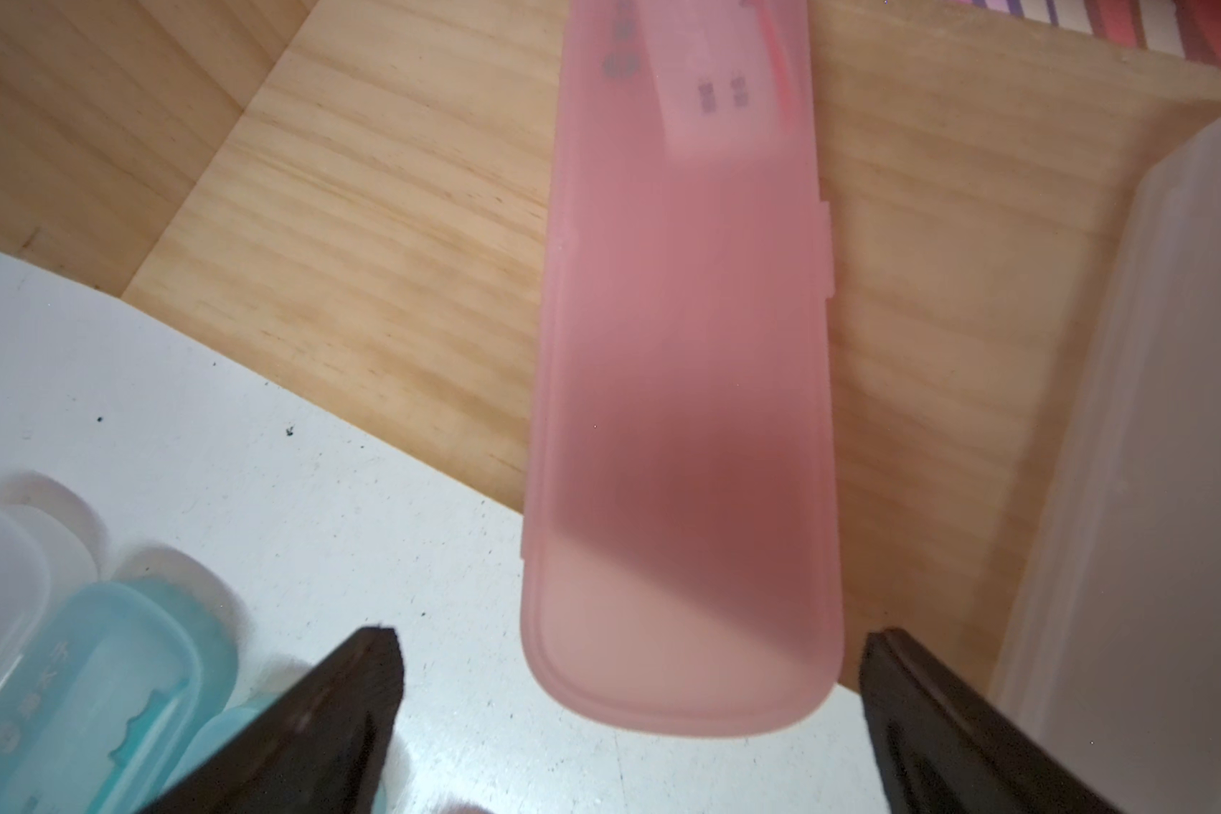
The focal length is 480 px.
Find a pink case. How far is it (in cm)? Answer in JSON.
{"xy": [684, 618], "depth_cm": 11.0}
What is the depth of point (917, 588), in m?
0.120
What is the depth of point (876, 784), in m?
0.168
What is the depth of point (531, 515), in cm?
12.1
